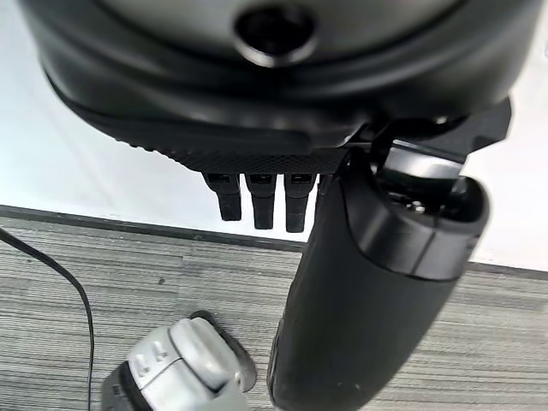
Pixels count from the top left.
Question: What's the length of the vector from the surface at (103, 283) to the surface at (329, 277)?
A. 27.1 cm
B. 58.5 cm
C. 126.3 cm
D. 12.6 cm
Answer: B.

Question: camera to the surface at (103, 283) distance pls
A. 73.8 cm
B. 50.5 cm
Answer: B.

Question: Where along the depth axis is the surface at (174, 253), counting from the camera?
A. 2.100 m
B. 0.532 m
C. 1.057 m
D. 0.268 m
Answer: B.

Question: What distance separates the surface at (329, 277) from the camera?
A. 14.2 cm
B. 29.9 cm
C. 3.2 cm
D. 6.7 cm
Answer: D.

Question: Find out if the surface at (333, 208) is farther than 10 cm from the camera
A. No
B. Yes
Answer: A.

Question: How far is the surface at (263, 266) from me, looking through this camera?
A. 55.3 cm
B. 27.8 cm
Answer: A.

